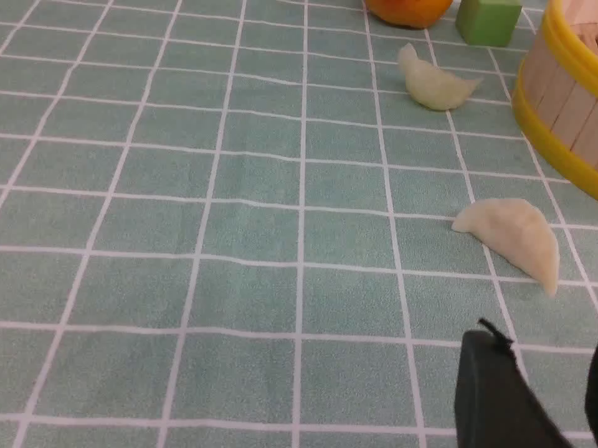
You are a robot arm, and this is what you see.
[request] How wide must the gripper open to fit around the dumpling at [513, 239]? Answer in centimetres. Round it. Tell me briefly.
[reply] The span of the dumpling at [513, 239] from edge to edge is 3 cm.
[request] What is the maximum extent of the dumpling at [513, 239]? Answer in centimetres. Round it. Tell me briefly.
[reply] The estimated length of the dumpling at [513, 239] is 5 cm.
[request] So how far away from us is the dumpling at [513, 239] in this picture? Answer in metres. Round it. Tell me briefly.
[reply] From the viewpoint of this photo, the dumpling at [513, 239] is 0.28 m away.
